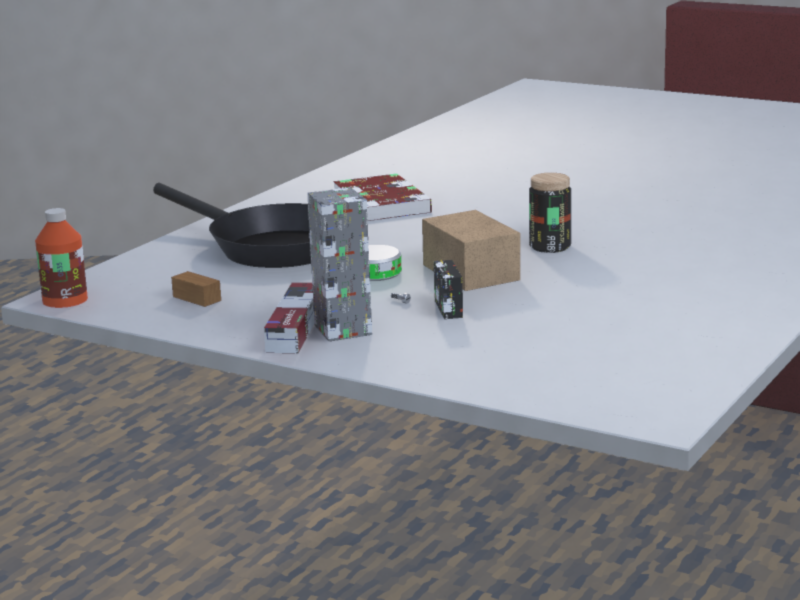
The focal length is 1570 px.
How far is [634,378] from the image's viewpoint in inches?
81.47

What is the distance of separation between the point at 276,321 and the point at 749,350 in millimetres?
654

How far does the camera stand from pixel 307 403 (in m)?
4.305

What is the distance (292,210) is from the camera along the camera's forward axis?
8.937 feet

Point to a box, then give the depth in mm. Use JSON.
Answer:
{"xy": [448, 289], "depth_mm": 2282}

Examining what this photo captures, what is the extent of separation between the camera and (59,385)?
448.1 cm

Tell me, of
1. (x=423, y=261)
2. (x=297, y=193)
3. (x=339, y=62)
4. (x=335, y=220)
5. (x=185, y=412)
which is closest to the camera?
(x=335, y=220)

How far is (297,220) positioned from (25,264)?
3.027 meters

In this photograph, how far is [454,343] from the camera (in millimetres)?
2207

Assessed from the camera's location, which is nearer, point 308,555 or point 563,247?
point 563,247

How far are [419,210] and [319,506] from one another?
3.811 ft

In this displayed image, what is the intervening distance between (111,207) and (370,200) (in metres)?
2.902

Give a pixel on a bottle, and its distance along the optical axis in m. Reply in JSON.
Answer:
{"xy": [60, 262], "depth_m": 2.373}

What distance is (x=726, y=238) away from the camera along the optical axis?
8.563 ft

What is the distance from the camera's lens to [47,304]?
240.4 centimetres

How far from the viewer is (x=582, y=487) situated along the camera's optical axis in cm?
378.0

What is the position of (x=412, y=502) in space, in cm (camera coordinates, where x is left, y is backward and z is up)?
(-3.0, -373.6, -48.2)

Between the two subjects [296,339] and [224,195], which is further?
[224,195]

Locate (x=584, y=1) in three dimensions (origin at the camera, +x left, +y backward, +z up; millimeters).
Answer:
(-627, -5338, 1014)
